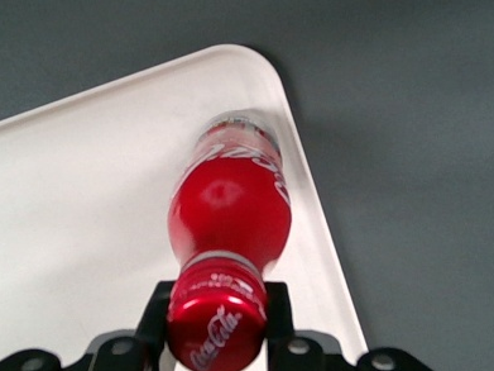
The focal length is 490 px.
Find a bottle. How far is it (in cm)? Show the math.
Pixel: (230, 208)
Edges: (168, 229), (278, 255)
Apparent span = √((278 − 168)² + (255 − 229)²) = 113 px
Actual span ≈ 4.1 cm
Distance = focal length × actual span ÷ apparent span = 490 × 4.1 ÷ 113 = 17.8 cm
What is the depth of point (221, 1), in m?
0.301
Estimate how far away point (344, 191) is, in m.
0.317
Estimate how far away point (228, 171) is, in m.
0.185
